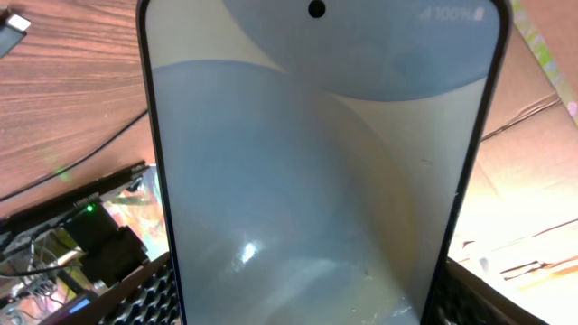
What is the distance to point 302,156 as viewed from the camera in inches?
2.70

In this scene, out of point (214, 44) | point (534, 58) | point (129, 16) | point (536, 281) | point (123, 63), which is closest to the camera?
point (214, 44)

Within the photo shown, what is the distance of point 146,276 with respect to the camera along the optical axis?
0.071m

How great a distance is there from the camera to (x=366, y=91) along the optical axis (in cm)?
6.2

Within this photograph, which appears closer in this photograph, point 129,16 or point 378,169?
point 378,169

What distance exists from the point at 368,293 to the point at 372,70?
0.060m

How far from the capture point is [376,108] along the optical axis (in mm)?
63

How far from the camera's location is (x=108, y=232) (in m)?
0.462

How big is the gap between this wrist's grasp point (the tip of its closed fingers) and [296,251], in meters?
0.020

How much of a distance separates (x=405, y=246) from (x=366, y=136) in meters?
0.032

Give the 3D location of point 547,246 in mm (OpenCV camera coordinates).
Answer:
(707, 230, 797)

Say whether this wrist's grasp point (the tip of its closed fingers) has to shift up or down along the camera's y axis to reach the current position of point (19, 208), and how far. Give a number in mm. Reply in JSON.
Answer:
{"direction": "down", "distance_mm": 27}

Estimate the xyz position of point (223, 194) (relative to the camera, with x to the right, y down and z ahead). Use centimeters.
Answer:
(-1.7, 0.8, 7.4)

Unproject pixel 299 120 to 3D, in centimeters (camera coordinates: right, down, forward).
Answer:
(0.2, -0.9, 6.6)

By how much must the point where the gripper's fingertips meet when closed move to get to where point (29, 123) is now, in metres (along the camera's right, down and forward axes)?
(-0.209, -0.066, 0.139)

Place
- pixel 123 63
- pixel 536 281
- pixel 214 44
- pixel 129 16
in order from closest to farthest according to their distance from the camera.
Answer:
1. pixel 214 44
2. pixel 129 16
3. pixel 123 63
4. pixel 536 281

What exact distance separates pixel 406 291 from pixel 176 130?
74 millimetres

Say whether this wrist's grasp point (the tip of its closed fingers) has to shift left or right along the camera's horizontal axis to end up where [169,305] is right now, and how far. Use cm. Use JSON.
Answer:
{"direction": "left", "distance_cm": 3.3}

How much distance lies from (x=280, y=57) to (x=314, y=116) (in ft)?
0.047

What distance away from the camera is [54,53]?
187 millimetres

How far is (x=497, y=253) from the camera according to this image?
84.6 centimetres

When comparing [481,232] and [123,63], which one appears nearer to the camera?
[123,63]

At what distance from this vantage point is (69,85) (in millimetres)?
226

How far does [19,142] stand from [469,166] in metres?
0.328

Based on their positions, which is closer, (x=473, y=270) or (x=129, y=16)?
(x=129, y=16)

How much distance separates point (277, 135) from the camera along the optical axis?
2.64 inches
